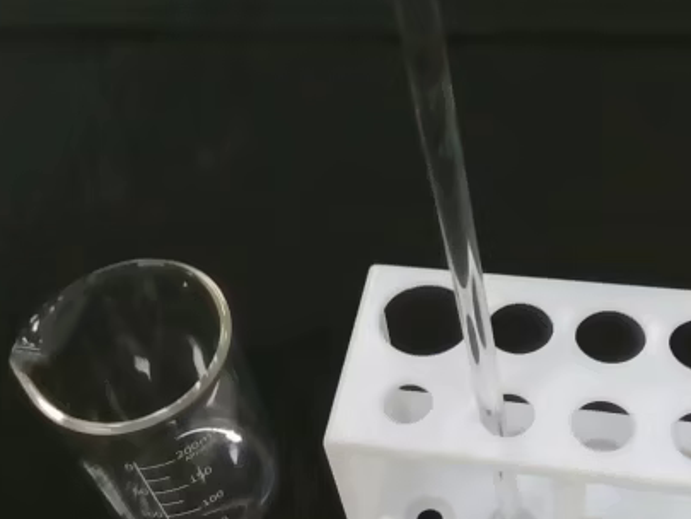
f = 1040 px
[request] Work out how far the rod near 451,197 is from the camera's viewpoint. I need it in mm.
[reply] 241
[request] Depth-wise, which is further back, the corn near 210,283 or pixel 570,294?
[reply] no corn visible
[request] How far off is pixel 217,157 from whoever took this picture? I need it in mm.
[reply] 525
[request] Depth of pixel 466,402 from the viewer? I need it in mm.
[reply] 314
